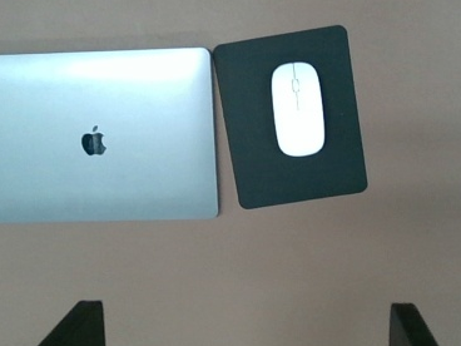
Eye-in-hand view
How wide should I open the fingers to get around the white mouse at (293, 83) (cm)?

5.8 centimeters.

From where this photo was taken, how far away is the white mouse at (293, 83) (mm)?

577 millimeters.

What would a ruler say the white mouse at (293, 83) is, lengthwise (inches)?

4.4 inches.

